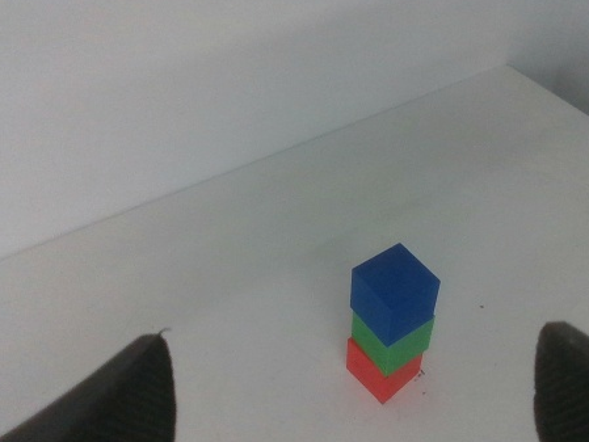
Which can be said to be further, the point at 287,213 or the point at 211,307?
the point at 287,213

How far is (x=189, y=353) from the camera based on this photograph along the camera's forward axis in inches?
23.53

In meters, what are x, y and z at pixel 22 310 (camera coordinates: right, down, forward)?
(-0.285, 0.094, 0.654)

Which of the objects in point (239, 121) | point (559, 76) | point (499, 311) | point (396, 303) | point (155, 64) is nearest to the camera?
point (396, 303)

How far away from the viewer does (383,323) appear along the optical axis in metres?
0.453

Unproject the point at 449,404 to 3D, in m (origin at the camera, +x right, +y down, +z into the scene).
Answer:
(0.141, 0.167, 0.532)

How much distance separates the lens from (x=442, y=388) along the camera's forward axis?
0.544 meters

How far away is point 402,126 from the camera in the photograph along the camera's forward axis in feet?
2.664

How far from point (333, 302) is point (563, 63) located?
2.307ft

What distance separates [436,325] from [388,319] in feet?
0.546

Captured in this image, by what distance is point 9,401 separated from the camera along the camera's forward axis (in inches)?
22.84

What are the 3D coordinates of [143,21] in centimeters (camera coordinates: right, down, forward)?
(-14.8, -19.8, 60.5)

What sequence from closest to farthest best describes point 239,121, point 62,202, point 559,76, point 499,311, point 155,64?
point 499,311, point 155,64, point 62,202, point 239,121, point 559,76

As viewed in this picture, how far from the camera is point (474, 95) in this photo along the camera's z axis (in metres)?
0.844

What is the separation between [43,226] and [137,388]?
652 mm

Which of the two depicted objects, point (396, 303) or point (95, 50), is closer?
point (396, 303)

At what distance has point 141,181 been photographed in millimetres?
729

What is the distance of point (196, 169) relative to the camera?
2.492ft

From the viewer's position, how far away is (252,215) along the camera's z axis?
723mm

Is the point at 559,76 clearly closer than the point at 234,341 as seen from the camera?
No

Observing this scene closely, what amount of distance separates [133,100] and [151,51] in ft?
0.188

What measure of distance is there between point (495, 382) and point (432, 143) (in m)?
0.348

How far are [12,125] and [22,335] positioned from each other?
211 mm
